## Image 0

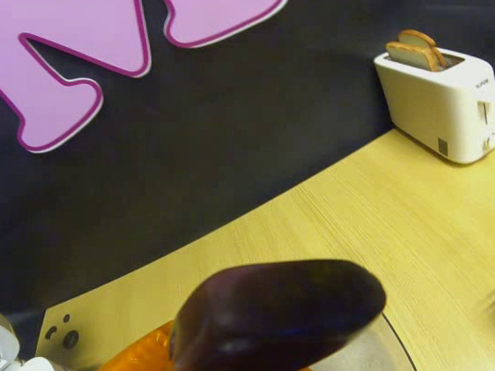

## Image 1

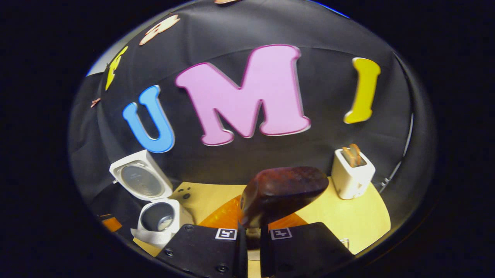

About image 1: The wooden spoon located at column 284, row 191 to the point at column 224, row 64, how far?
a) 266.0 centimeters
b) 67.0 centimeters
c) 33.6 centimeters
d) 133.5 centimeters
c)
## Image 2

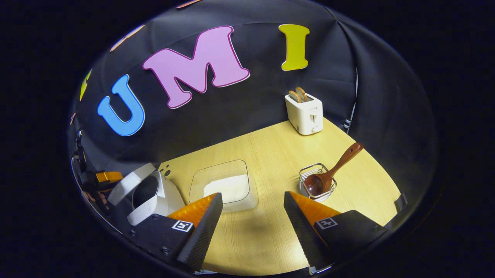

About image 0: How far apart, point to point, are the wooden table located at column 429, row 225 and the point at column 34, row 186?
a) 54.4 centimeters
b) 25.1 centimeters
a)
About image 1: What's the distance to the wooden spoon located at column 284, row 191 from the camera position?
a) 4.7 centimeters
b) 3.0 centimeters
a)
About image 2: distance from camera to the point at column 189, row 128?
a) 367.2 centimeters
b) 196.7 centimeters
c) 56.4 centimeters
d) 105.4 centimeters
c)
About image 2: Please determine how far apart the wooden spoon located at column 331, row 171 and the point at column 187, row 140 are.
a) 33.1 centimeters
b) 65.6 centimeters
b)
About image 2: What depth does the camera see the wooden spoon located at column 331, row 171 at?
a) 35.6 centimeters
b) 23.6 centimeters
b)
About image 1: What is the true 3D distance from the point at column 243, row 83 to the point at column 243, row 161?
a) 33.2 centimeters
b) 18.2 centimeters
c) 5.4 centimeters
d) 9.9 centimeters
a)
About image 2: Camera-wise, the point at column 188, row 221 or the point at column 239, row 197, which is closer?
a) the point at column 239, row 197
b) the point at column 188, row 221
b)
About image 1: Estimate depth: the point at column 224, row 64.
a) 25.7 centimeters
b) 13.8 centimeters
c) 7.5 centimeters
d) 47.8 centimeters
a)
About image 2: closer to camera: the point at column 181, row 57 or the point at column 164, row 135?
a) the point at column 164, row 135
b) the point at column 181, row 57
b)
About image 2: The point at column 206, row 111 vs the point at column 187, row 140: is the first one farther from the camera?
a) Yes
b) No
b)
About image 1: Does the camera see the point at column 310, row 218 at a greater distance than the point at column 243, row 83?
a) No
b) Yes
b)
